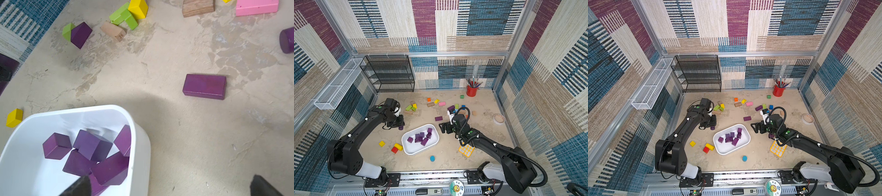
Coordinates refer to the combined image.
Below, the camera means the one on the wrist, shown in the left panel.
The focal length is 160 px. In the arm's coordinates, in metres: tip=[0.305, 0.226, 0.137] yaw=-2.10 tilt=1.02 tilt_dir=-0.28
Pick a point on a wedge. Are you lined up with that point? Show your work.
Wedge: pixel (80, 34)
Spot straight below the gripper: (209, 190)
Gap right in the picture ~ -0.281 m
Gap up in the picture ~ 0.315 m
Picture right, in the arm's axes = (cos(yaw), sin(yaw)) = (cos(-2.10), sin(-2.10)) = (-0.505, -0.863)
Picture up, in the arm's axes = (-sin(yaw), cos(yaw)) = (0.863, -0.505)
Move = gap right * picture right + gap up * picture up = -0.281 * (-0.505, -0.863) + 0.315 * (0.863, -0.505) = (0.414, 0.083) m
Target = tip + move = (0.305, 0.226) + (0.414, 0.083) = (0.719, 0.309) m
Length of the move = sqrt(0.414**2 + 0.083**2) = 0.422 m
Lined up (within 0.02 m)? 0.422 >= 0.02, so no
